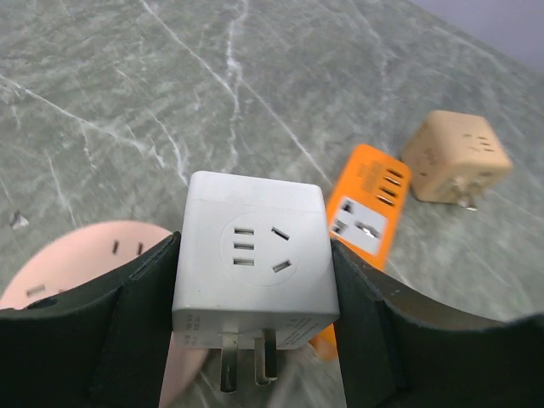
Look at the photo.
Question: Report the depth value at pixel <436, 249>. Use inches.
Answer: around 10.4 inches

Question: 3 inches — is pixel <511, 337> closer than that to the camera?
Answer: yes

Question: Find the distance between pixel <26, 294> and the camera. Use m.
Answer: around 0.156 meters

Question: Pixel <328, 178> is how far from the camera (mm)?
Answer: around 280 millimeters

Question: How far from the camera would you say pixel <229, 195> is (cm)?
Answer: around 13.4 centimeters

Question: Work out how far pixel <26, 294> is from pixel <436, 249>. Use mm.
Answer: around 271 millimeters

